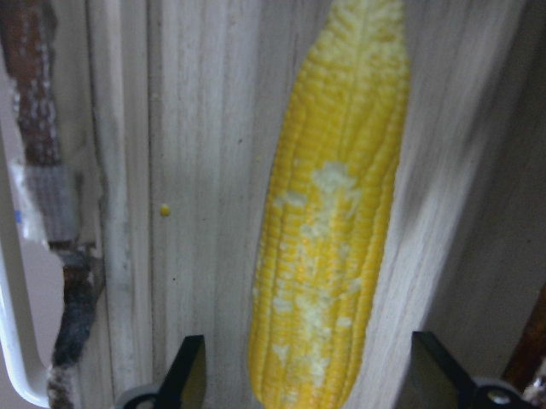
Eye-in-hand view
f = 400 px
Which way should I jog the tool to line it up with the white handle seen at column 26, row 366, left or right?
The lateral correction needed for the white handle seen at column 26, row 366 is to the left.

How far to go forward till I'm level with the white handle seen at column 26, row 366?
Ignoring sideways offset, the white handle seen at column 26, row 366 is ahead of the fingertips along the approach axis by 6mm.

